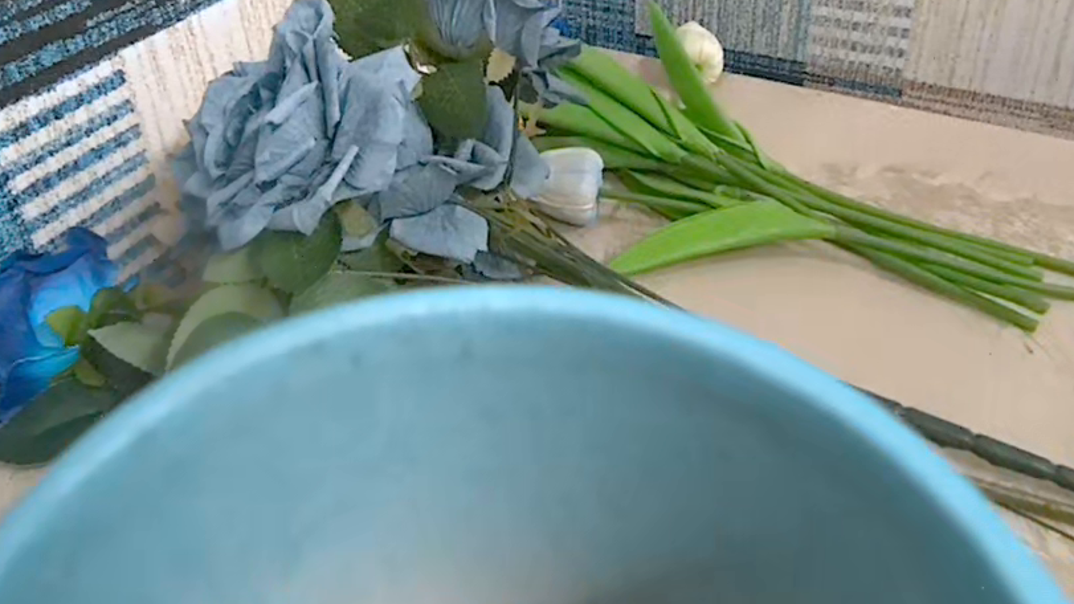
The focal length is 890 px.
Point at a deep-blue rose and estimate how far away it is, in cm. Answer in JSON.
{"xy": [1, 329], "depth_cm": 36.1}
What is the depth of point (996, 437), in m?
0.331
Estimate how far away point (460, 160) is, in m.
0.352
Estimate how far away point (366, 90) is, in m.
0.336
